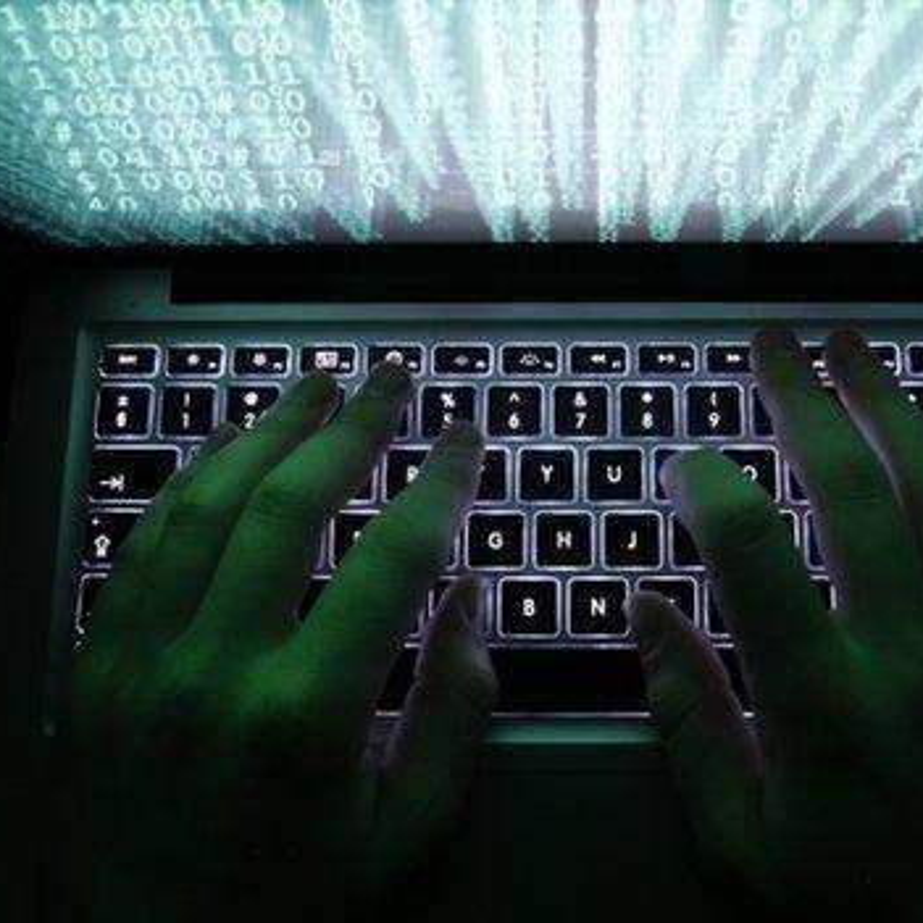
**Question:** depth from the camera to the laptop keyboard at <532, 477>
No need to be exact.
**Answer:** about 0.29 meters

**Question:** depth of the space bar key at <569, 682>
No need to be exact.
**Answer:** about 0.28 meters

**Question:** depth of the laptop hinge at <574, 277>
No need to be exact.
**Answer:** about 0.30 meters

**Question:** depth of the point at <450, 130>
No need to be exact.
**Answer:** about 0.26 meters

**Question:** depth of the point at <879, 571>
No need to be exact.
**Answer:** about 0.26 meters

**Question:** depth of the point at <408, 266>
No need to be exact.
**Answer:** about 0.31 meters

